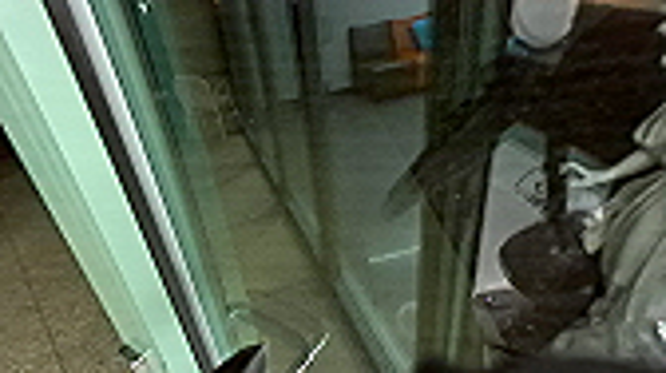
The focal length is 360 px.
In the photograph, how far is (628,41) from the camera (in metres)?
0.216

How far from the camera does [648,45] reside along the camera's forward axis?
21.2cm

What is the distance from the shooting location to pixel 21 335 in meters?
1.439

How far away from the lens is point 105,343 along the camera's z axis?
4.554 feet
